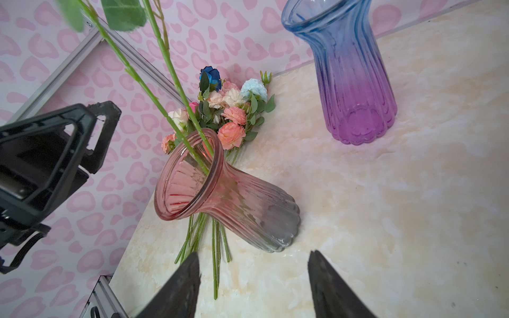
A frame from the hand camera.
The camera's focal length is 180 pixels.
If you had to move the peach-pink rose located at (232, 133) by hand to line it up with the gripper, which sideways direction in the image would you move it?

right

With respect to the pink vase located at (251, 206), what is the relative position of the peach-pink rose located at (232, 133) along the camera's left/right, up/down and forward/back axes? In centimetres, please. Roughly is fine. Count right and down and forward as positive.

-5, -12, +21

